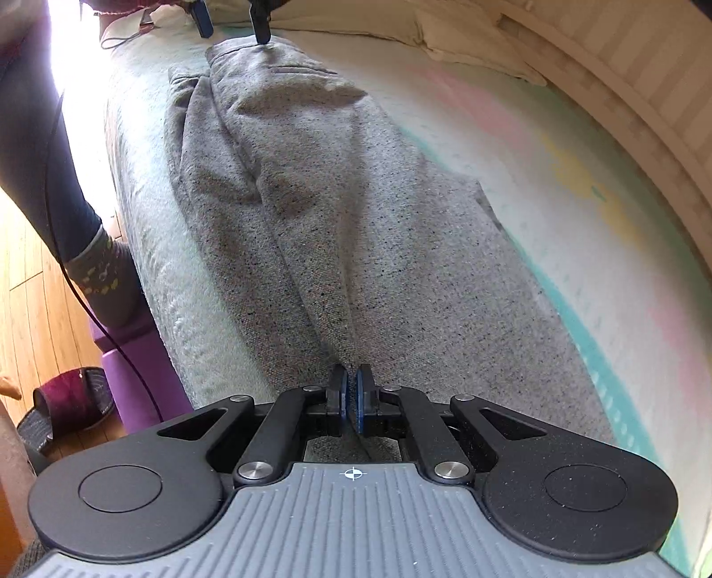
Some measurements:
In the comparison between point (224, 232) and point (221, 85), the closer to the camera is point (224, 232).
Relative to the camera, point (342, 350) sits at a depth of 0.17 meters.
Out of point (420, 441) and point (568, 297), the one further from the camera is point (568, 297).
